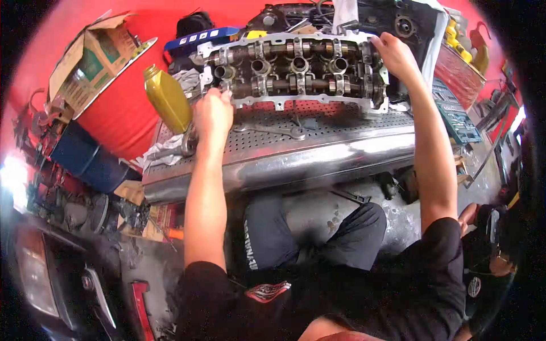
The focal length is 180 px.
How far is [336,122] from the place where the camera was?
426mm

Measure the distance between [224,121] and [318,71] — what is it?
0.251 meters

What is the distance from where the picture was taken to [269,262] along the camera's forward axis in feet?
1.724

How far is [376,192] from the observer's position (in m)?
0.890

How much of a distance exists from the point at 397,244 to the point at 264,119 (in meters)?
0.956

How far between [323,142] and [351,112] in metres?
0.171

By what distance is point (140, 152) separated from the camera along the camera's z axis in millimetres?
650

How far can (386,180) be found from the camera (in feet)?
2.817

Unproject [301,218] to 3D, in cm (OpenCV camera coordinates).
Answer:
(20.1, 23.2, 93.3)

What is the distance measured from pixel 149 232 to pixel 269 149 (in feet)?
2.812

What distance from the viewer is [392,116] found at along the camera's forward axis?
16.11 inches

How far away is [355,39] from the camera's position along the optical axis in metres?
0.262

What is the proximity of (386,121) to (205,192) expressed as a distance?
50.7 centimetres

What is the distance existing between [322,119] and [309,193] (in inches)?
21.25

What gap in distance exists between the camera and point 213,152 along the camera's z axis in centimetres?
30.9

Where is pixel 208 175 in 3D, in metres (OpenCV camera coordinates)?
(-0.105, -0.001, 0.312)

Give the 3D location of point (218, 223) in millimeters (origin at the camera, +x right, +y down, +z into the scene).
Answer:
(-92, 93, 325)

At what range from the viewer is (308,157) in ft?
1.303
